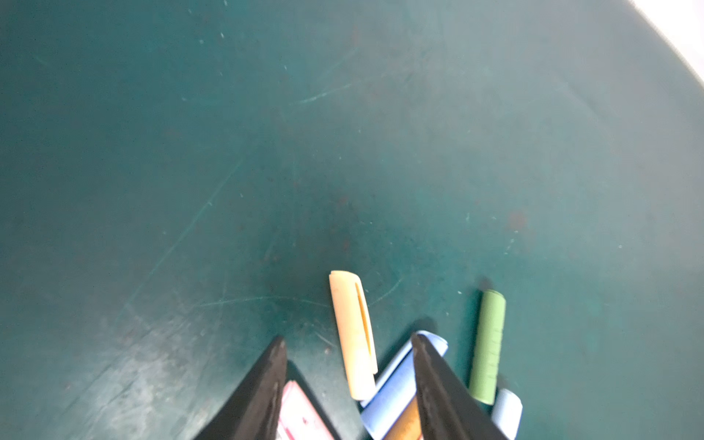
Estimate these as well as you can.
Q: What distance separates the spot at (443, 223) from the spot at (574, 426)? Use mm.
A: Around 165 millimeters
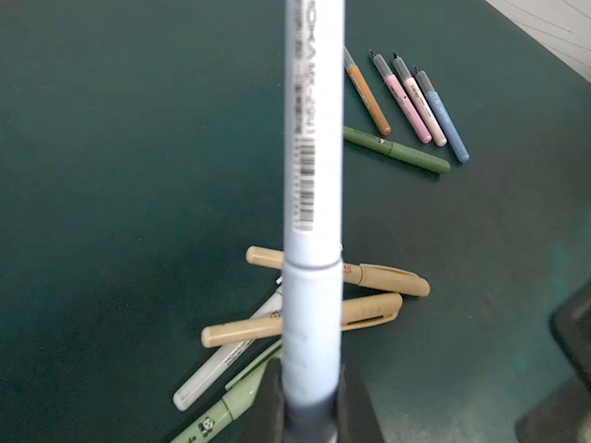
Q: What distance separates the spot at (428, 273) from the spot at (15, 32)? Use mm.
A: Around 387 millimeters
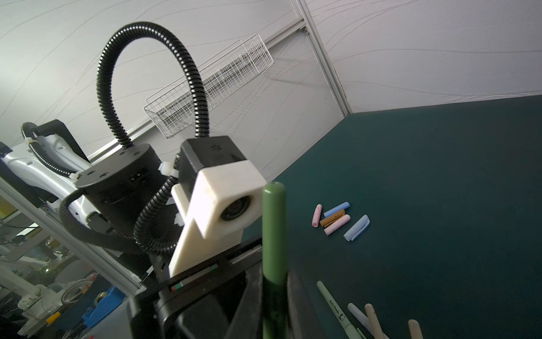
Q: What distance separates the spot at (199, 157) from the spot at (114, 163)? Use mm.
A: Around 116 millimeters
